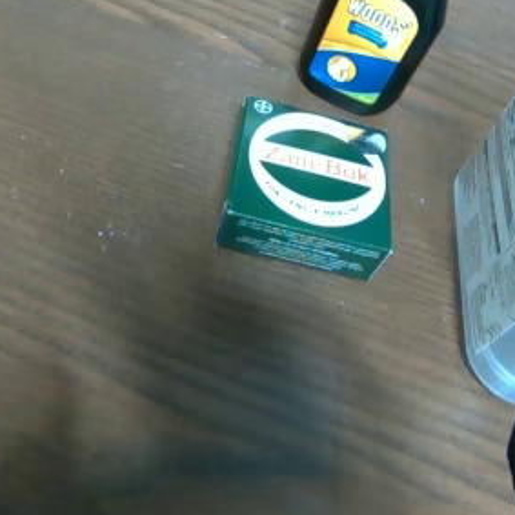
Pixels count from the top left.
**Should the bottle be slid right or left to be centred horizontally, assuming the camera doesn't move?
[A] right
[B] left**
B

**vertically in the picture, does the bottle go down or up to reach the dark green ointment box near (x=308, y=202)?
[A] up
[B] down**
B

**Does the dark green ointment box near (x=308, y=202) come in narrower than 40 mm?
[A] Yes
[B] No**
B

